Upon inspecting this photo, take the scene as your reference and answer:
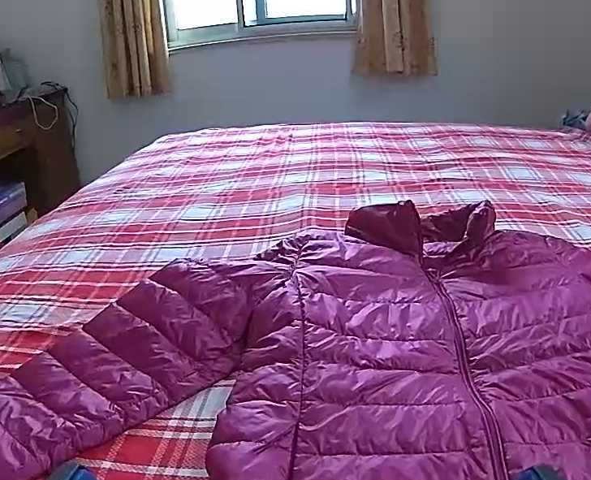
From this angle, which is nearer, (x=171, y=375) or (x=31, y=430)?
(x=31, y=430)

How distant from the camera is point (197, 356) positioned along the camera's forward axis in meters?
0.460

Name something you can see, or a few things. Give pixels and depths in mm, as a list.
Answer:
- purple puffer jacket (429, 415): 349 mm
- red plaid bed (299, 170): 1080 mm

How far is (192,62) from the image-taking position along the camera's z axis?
2377 mm

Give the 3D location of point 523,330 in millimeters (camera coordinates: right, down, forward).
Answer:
(215, 80, 432)

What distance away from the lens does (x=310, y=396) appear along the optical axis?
1.249ft

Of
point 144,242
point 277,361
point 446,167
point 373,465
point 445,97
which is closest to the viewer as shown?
point 373,465

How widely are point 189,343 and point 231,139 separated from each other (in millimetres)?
1087

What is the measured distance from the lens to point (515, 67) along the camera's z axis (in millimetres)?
2147

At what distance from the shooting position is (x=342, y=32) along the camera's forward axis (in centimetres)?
225.9

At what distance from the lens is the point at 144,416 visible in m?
0.396

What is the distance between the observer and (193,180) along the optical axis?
109.8cm

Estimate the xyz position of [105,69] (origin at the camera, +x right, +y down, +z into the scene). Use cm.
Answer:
(-95.2, -89.9, 233.5)

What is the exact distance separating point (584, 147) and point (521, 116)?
1.042 m

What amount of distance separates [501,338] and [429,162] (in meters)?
0.734

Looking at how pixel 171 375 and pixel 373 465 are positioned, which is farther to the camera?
pixel 171 375

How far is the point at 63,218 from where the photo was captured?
3.117 ft

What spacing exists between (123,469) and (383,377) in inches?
8.80
